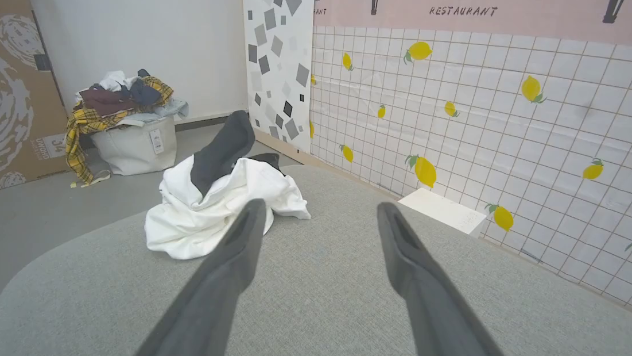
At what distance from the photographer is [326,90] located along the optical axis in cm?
118.3

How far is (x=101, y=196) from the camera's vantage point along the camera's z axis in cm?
122.3

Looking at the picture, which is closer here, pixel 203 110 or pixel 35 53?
pixel 35 53

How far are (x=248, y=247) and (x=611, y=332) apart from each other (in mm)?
377

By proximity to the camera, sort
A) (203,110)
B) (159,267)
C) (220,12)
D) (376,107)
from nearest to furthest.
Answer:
(159,267) < (376,107) < (220,12) < (203,110)

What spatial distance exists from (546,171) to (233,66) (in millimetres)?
1811

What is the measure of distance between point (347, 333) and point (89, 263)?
12.41 inches

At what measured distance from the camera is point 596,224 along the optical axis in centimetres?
65.5

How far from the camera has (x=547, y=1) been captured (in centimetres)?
61.7

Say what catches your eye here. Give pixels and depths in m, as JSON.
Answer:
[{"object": "garment", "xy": [219, 197], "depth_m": 0.337}]

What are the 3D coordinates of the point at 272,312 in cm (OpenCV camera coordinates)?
(-4.1, 12.7, 26.6)

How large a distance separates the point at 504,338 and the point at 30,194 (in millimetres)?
1776

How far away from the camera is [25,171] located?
4.216 ft

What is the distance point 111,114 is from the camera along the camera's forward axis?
3.902ft

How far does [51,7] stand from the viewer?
125.6 cm

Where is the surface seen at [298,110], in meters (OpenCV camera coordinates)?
(-0.081, -0.320, 1.349)

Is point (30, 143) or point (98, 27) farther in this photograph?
point (98, 27)

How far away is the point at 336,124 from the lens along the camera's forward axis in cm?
120.3
